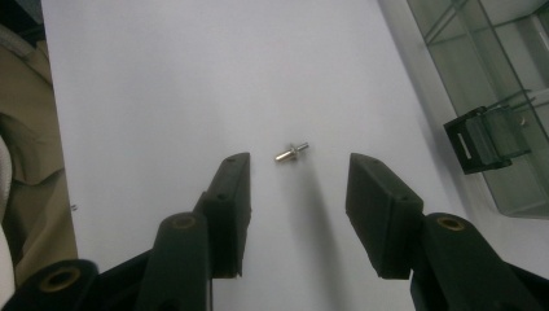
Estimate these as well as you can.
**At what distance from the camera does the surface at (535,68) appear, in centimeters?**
The depth is 14.8 centimeters.

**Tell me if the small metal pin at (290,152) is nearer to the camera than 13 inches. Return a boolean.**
true

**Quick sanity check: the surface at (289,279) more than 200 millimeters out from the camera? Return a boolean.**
false

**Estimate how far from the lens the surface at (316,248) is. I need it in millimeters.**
137 millimeters.

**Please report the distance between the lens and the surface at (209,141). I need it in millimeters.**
About 147 millimeters.

